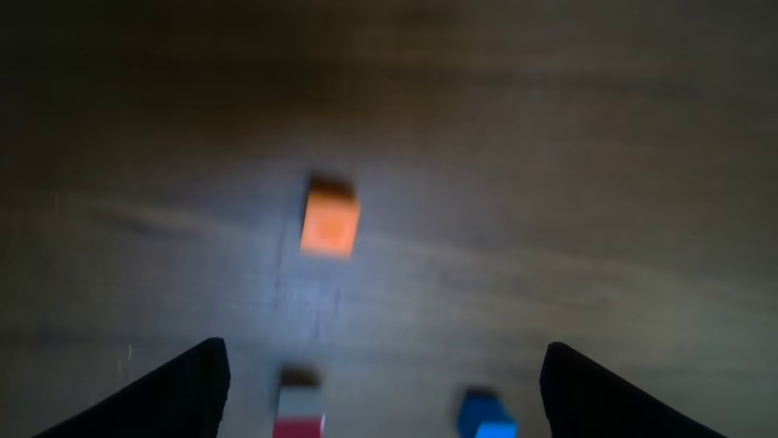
Suppose the picture is drawn on a screen starting at its top row. Which shows up first, the blue cube seen at (489, 416) or the orange cube seen at (330, 222)?
=> The orange cube
If the orange cube seen at (330, 222) and the blue cube seen at (489, 416) were accidentally swapped, on which side of the orange cube seen at (330, 222) would the blue cube seen at (489, 416) then be, right or left?
=> Left
Which way would a fan aimed from the blue cube seen at (489, 416) at the orange cube seen at (330, 222) push the air, left or right as seen by the camera?
=> Left
